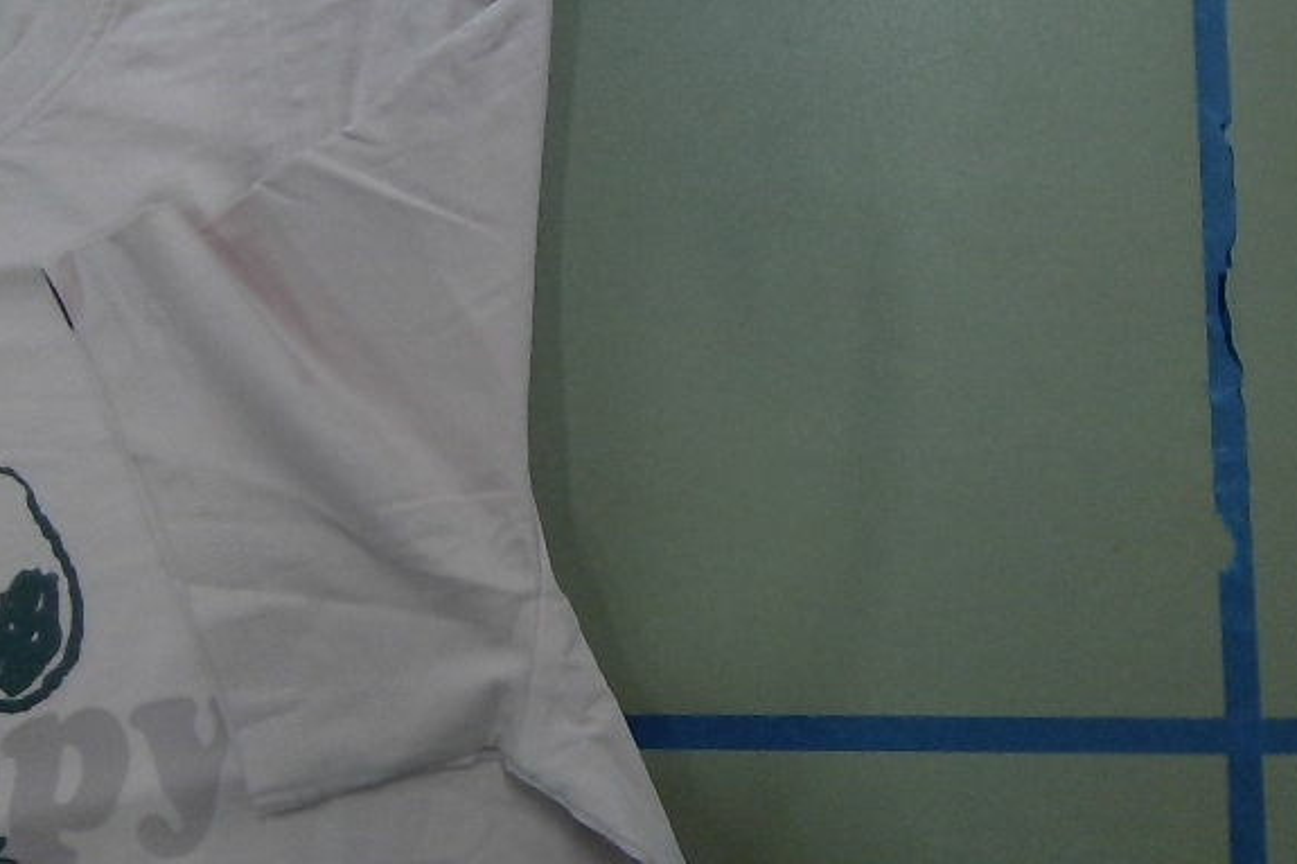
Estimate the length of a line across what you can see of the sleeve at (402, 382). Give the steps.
Actual size ≈ 17.6 cm
Edge pixels: (310, 146), (527, 701)
Size in pixels = √((527 - 310)² + (701 - 146)²) = 596 px
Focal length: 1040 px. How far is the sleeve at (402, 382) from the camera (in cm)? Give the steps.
Depth = focal length × actual size / size in pixels = 1040 × 17.6 / 596 = 30.7 cm
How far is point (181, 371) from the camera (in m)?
0.312
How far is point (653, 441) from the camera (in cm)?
30.6
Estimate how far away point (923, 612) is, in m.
0.299
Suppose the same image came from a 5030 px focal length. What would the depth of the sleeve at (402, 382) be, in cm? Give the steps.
Depth = focal length × actual size / size in pixels = 5030 × 17.6 / 596 = 148.5 cm
